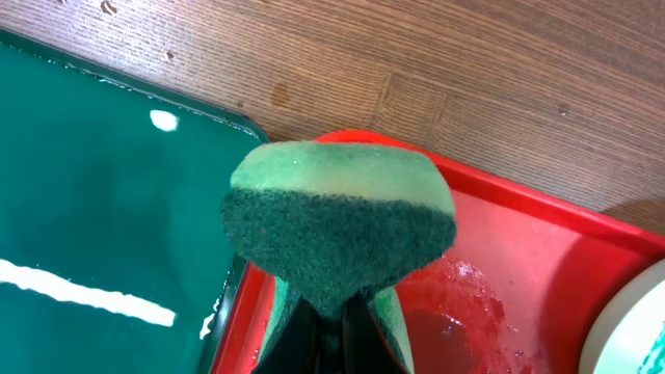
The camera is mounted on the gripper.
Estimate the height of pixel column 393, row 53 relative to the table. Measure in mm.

0 millimeters.

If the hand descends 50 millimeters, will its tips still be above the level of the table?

Yes.

